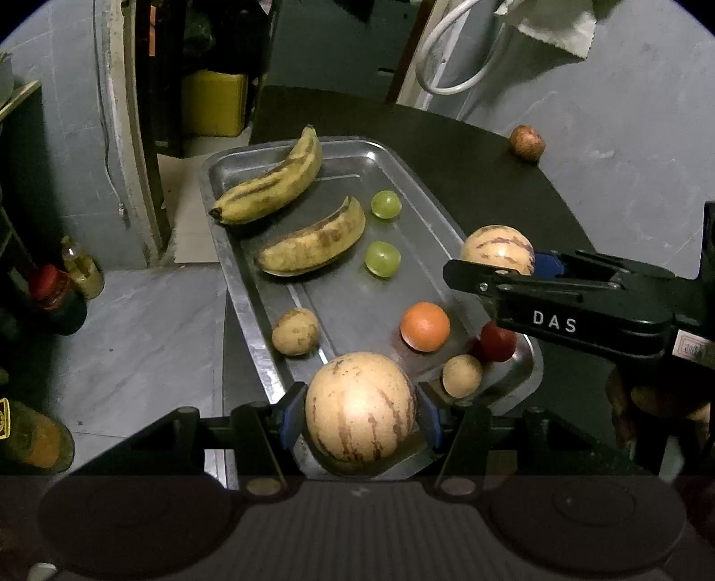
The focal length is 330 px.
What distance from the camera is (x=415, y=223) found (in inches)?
11.76

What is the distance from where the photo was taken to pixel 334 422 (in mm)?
128

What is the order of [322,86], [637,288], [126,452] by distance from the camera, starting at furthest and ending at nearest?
[322,86] → [637,288] → [126,452]

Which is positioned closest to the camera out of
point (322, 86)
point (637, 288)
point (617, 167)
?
point (637, 288)

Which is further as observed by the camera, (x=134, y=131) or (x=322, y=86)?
(x=322, y=86)

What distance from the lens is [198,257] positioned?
3.489ft

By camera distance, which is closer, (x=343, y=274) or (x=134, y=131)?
(x=343, y=274)

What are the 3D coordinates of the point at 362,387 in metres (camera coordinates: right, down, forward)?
(0.000, 0.031, 0.132)

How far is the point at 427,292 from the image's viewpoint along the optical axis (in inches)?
10.20

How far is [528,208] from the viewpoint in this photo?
390 mm

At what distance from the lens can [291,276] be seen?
23.3 centimetres

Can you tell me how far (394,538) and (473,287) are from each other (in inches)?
6.12

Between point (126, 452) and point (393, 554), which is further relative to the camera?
point (126, 452)

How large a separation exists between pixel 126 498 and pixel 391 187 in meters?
0.326

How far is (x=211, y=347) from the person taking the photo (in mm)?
926

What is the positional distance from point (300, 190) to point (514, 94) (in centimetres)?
56.7

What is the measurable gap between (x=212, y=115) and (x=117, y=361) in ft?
4.038

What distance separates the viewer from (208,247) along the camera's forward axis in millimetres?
1093

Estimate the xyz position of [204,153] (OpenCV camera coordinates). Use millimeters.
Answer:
(-771, -763, 1356)

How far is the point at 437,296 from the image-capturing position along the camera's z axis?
0.260 m

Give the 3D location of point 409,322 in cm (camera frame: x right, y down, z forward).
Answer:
(3.1, 0.8, 21.6)

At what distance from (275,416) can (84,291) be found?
3.792 ft

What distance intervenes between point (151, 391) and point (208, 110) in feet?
4.313
